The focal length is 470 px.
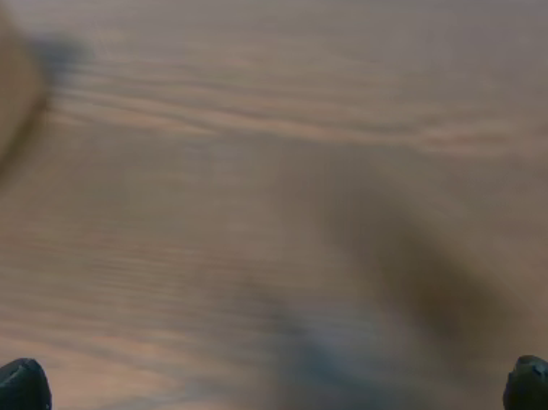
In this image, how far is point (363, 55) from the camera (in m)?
0.406

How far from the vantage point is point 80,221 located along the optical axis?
0.995 ft

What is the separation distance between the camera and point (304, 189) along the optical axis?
319 millimetres

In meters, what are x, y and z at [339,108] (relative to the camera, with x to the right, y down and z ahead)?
(0.050, -0.074, 0.365)

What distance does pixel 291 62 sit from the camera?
1.310 feet

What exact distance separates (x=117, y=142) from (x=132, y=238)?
8.8 cm

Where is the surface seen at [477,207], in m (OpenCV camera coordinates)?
(0.135, 0.002, 0.310)

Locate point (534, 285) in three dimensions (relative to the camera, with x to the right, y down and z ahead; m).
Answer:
(0.155, 0.048, 0.276)

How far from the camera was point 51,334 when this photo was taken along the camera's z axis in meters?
0.258

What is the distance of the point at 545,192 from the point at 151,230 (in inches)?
10.43

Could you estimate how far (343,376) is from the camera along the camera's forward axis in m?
0.245

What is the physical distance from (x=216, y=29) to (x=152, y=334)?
0.936 ft

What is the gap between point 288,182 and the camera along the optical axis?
32.2 cm

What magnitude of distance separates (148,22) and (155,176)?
0.186 metres

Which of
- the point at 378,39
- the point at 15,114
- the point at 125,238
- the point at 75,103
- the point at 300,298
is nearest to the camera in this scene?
the point at 300,298

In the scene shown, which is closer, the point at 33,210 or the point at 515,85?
the point at 33,210

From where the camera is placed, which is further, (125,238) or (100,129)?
(100,129)

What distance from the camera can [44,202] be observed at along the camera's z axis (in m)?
0.312

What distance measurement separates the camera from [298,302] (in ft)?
0.885

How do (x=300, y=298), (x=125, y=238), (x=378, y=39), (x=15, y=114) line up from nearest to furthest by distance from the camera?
(x=300, y=298), (x=125, y=238), (x=15, y=114), (x=378, y=39)

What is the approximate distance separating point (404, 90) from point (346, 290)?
187mm

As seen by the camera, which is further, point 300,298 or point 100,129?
point 100,129

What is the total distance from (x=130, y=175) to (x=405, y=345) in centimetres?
21.0
